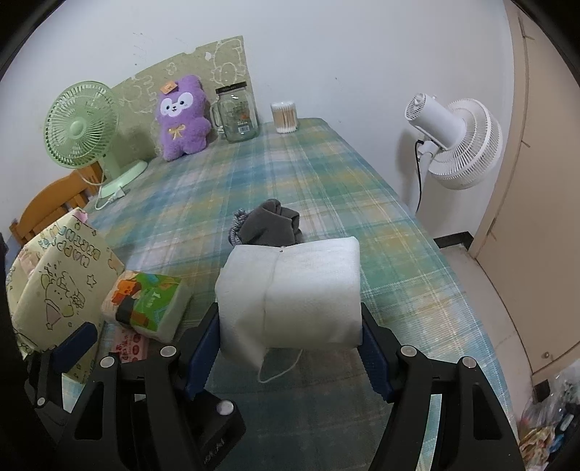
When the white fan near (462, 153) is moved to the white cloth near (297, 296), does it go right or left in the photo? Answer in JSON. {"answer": "left"}
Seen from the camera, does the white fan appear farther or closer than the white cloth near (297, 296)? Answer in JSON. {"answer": "farther"}
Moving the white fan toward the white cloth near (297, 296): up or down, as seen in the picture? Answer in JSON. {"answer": "down"}
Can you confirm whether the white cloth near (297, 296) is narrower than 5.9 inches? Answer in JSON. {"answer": true}
